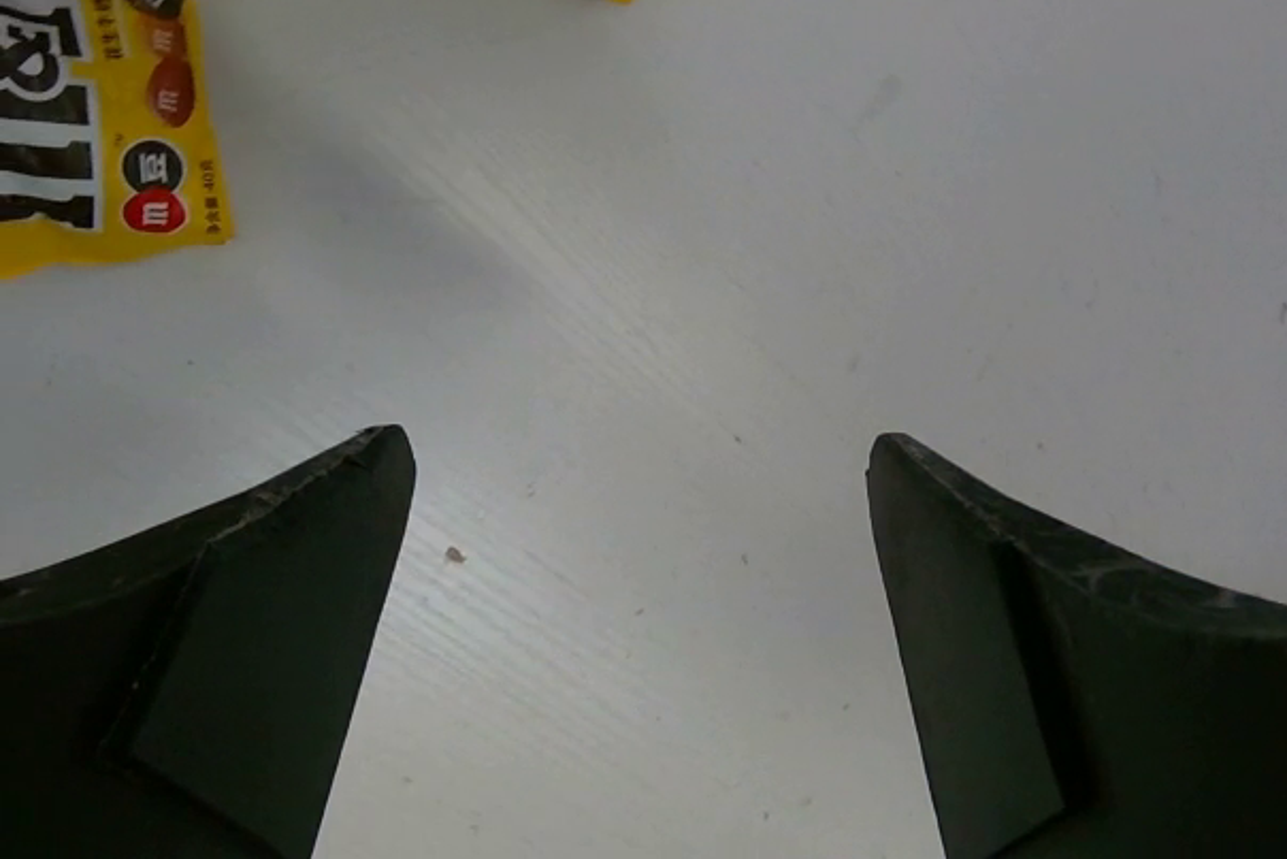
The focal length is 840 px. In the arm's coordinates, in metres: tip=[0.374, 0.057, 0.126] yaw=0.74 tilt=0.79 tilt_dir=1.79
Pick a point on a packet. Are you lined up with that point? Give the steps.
Packet: at (111, 177)
Where the gripper would land if lowered straight down: (481, 339)
Error right in the picture ≈ -0.084 m
Error up in the picture ≈ 0.047 m
Picture right, in the arm's axes = (cos(yaw), sin(yaw)) = (cos(0.74), sin(0.74)) = (0.738, 0.674)
Picture up, in the arm's axes = (-sin(yaw), cos(yaw)) = (-0.674, 0.738)
Move = error right × picture right + error up × picture up = -0.084 × (0.738, 0.674) + 0.047 × (-0.674, 0.738) = (-0.094, -0.022) m
Target = tip + move = (0.374, 0.057) + (-0.094, -0.022) = (0.280, 0.035) m
Length of the move = √((-0.094)² + (-0.022)²) = 0.097 m
Lined up (within 0.02 m)? 0.097 ≥ 0.02, so no
